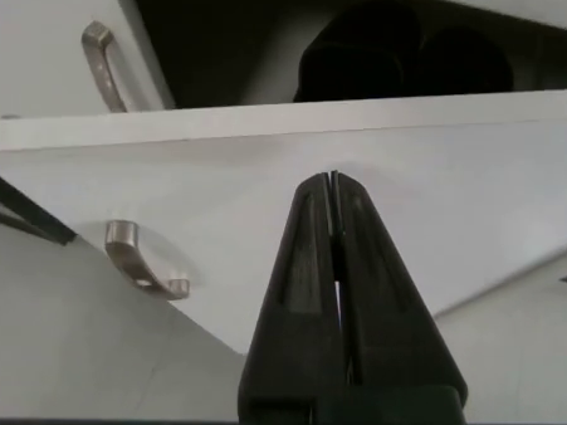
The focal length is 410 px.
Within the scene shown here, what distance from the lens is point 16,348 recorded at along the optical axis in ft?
3.235

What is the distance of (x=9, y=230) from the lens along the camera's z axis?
1.089 meters

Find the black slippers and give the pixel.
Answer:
(405,59)

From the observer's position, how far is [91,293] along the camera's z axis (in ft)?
3.344

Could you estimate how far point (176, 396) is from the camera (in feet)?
3.040

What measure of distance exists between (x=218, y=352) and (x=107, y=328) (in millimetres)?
273

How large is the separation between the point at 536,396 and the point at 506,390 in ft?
0.228

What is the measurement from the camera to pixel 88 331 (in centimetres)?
98.9

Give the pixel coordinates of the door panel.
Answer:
(492, 190)

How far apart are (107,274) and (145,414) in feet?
1.113

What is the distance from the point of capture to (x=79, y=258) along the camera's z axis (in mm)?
1050

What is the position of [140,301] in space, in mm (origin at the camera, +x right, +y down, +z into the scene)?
(-343, 213, 1002)

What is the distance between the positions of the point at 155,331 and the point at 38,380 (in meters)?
0.280

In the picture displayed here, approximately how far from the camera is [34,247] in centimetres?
107.0

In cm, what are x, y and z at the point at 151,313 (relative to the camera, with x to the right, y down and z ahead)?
(-31.4, 24.1, 99.4)

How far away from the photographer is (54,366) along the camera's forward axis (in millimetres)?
967
